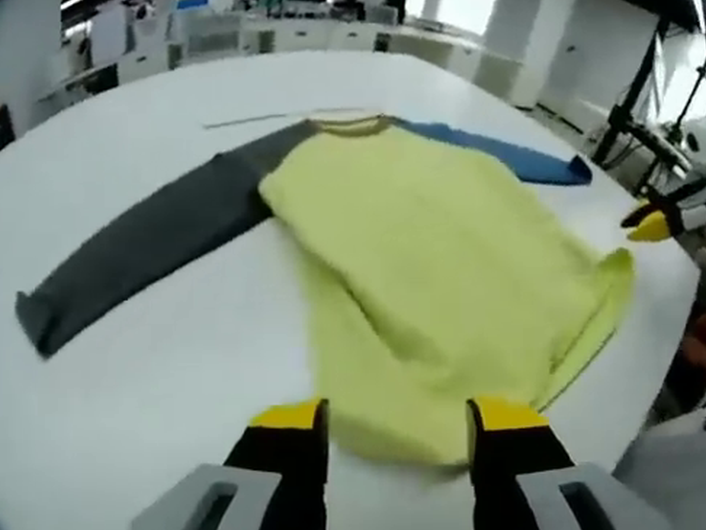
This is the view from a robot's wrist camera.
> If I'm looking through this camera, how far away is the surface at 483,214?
Roughly 29.9 centimeters from the viewpoint.
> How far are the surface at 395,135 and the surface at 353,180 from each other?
Somewhere around 14.2 centimeters.
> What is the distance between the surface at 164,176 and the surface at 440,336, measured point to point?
roughly 33.8 centimeters
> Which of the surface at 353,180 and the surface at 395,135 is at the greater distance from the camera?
The more distant is the surface at 395,135.
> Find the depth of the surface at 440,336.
Approximately 19.9 centimeters.
